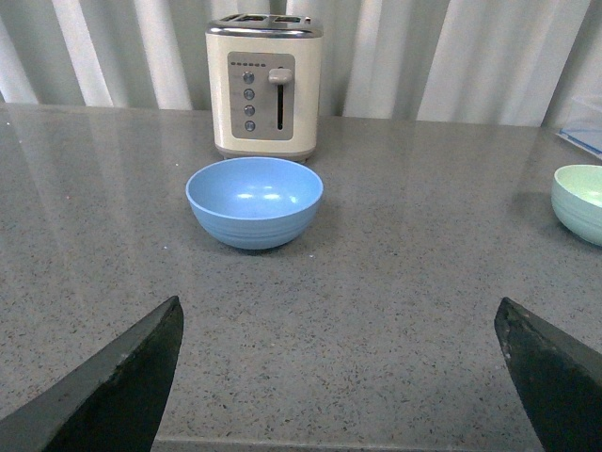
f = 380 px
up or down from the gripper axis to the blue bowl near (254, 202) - down
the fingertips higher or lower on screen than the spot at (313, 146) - lower
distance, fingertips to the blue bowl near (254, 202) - 33.9 cm
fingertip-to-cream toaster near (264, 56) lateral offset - 5.2 cm left
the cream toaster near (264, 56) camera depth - 45.6 cm
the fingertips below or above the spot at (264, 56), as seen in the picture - below
